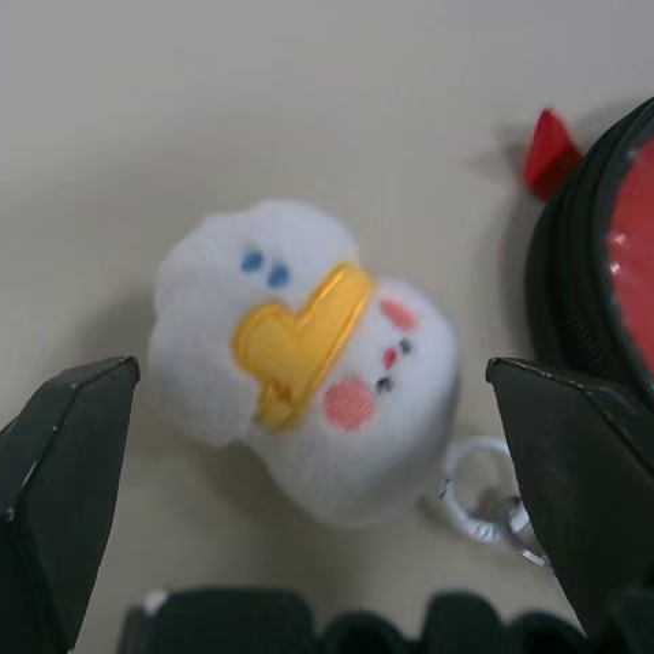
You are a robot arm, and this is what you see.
Operator: Could a parallel gripper set to 2.4 cm close around the white plush charm?
Robot: no
Operator: Estimate the physical length of the white plush charm from the picture.
Robot: around 6.7 cm
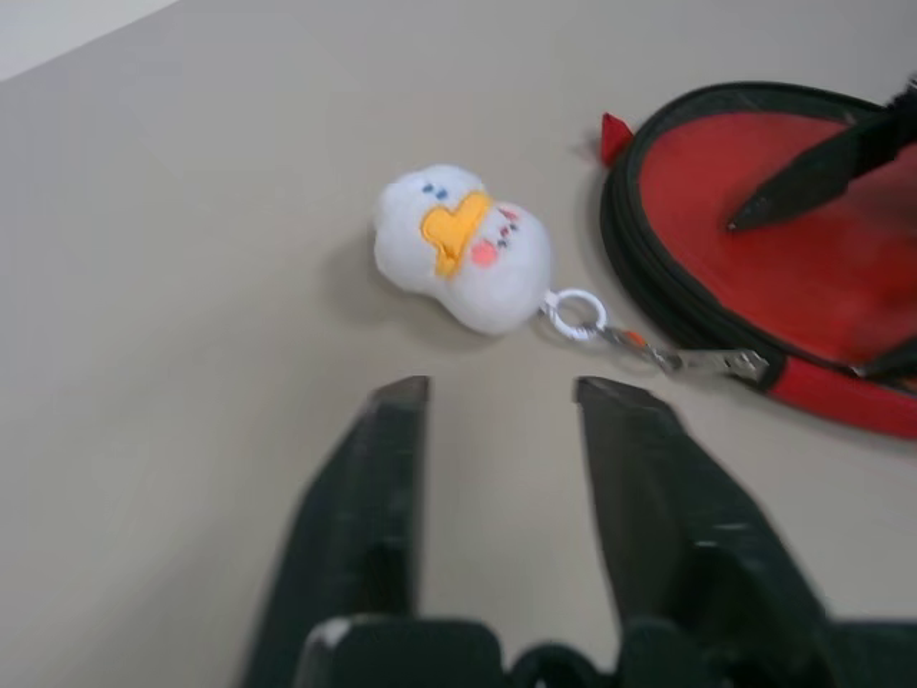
Operator: Could a parallel gripper set to 10 cm close around the small white plush charm at (x=460, y=247)?
Robot: yes
Operator: Estimate the physical length of the small white plush charm at (x=460, y=247) from the picture.
Robot: around 6.9 cm
